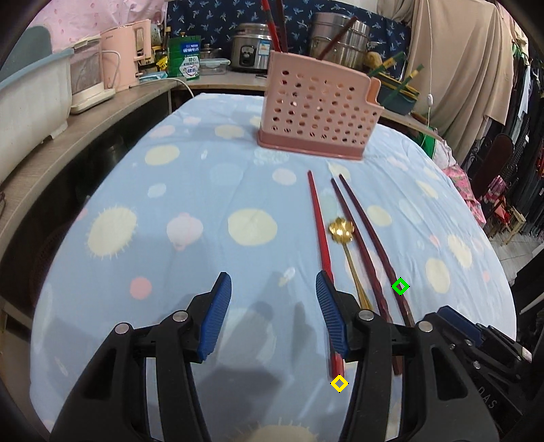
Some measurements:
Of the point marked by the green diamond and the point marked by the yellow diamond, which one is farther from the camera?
My answer is the point marked by the green diamond.
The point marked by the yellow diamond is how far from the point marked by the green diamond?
About 10.8 cm, straight-line.
